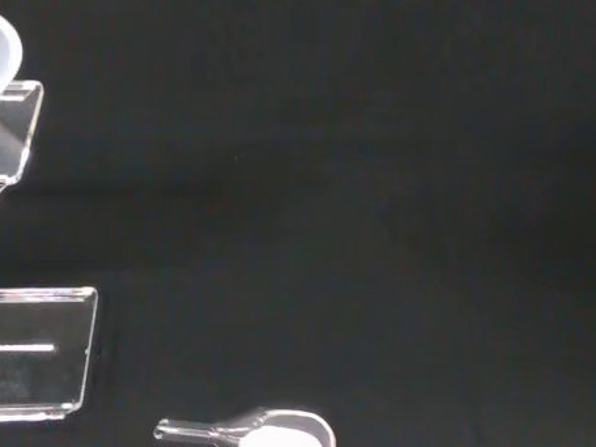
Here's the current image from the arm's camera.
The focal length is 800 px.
(1) Measure the surface at column 397, row 271 to the surface at column 152, row 102, straight line.
Solution: 10.9 in.
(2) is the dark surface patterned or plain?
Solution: it looks plain, with just some faint darker smudges or shadows.
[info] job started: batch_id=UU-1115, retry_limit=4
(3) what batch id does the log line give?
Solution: the batch id is UU-1115.
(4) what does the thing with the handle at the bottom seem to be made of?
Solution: it seems to be made of clear plastic or glass.
(5) How far is it from the surface at column 38, row 179 over to the point seen at column 422, row 184?
Solution: 12.0 in.
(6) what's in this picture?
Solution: a mostly empty dark surface with some clear items along the left side and a clear scoop-like thing with something white in it at the bottom edge.
(7) How much distance separates the camera from the surface at column 25, row 5?
Solution: 31.6 in.
